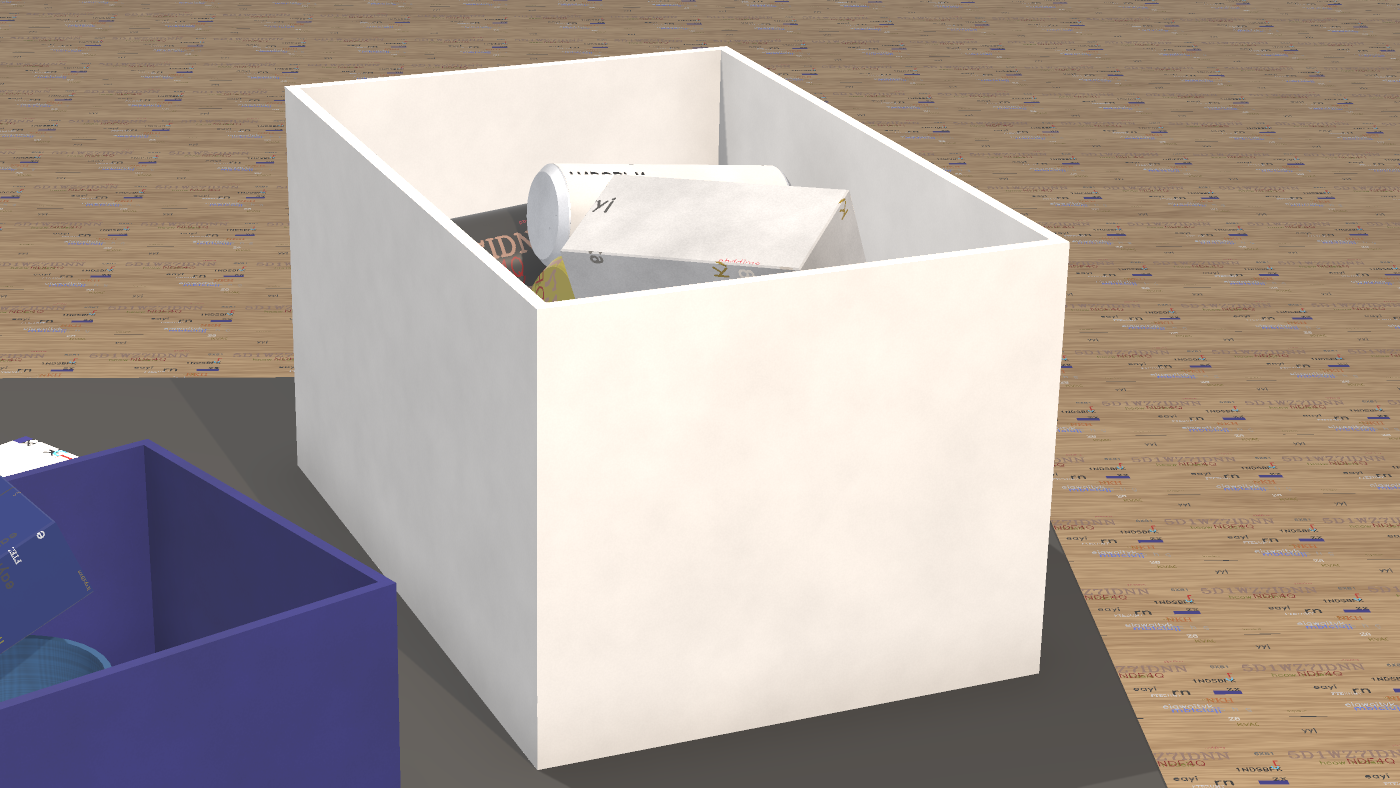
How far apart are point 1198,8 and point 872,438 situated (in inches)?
165.28

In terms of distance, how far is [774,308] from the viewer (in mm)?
1243

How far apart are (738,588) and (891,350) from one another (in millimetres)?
128

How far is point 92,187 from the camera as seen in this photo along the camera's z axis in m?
4.143

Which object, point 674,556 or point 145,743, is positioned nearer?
point 145,743

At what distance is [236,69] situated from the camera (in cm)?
477.7

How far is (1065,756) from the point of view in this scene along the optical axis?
1.297m

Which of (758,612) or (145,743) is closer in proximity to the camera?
(145,743)

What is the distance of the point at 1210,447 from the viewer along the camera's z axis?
3291 mm

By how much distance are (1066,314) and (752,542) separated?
248.0 centimetres

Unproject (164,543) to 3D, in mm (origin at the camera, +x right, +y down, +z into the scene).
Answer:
(-248, 69, 1314)

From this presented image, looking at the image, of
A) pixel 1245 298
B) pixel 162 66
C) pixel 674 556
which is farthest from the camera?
pixel 162 66

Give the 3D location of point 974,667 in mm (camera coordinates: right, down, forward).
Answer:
(131, 131, 1357)

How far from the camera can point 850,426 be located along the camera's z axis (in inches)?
50.41

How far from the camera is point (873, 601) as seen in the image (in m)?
1.319

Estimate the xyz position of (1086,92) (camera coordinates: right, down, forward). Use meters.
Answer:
(0.648, -0.505, 4.749)

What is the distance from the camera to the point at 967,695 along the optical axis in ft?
4.433

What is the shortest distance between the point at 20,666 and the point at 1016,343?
46.6 cm

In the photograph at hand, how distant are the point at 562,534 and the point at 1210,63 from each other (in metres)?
3.882

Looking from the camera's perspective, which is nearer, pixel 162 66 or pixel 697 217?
pixel 697 217

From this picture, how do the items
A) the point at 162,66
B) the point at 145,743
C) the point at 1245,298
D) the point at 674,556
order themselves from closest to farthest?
the point at 145,743
the point at 674,556
the point at 1245,298
the point at 162,66

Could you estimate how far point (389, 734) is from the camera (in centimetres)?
119.7

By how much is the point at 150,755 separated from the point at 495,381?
0.240m
